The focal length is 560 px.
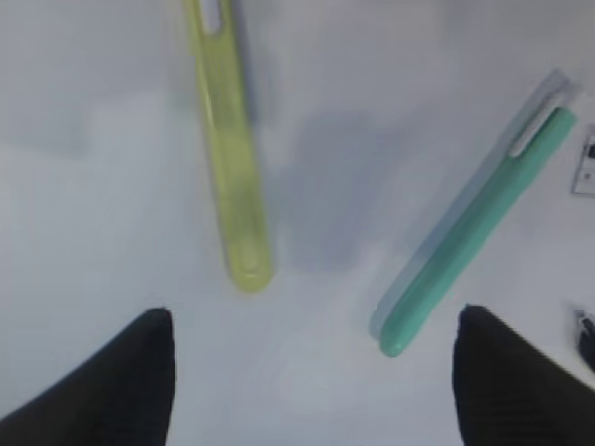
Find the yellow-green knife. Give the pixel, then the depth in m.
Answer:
(225, 140), 0.191 m

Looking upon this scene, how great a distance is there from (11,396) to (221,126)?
121 mm

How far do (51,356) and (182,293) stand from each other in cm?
5.0

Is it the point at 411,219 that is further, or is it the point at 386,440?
the point at 386,440

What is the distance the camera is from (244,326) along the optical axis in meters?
0.216

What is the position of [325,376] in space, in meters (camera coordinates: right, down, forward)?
(0.011, 0.062, 0.228)

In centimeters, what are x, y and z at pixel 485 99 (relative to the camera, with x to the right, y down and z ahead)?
(7.3, -4.8, 21.5)

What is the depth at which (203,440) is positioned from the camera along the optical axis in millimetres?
223

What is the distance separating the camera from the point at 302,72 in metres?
0.197

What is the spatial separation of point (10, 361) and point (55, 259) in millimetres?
40

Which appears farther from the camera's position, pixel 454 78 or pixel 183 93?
pixel 454 78

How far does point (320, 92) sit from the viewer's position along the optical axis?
0.658 feet

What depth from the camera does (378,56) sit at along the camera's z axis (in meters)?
0.202

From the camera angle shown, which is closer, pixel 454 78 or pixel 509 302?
pixel 454 78

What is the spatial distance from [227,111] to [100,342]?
0.311ft

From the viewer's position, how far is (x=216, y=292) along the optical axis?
0.210 m

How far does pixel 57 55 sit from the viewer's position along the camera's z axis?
17.9cm

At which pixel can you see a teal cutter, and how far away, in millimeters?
(476, 230), 218 millimeters

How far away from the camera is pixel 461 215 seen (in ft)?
0.737
